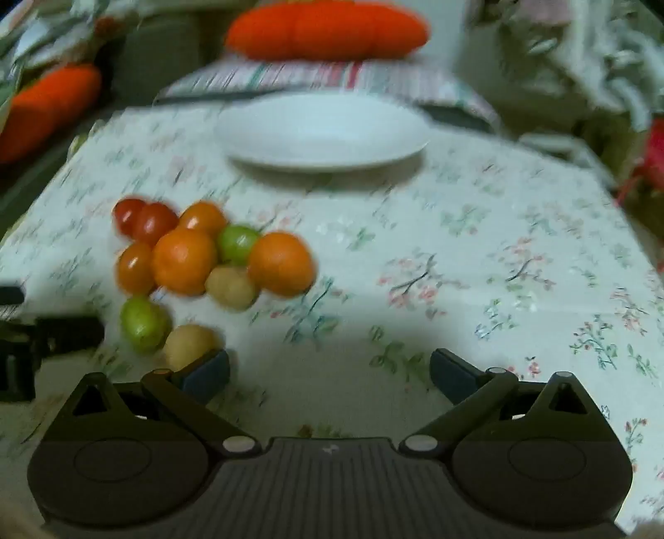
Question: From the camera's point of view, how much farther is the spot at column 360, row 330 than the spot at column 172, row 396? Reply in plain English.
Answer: Around 0.095m, I think.

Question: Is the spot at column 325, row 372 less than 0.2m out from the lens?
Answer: Yes

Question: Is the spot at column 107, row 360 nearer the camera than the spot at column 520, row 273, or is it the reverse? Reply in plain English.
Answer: The spot at column 107, row 360 is closer.

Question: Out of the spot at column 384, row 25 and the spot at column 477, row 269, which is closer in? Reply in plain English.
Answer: The spot at column 477, row 269 sits closer.

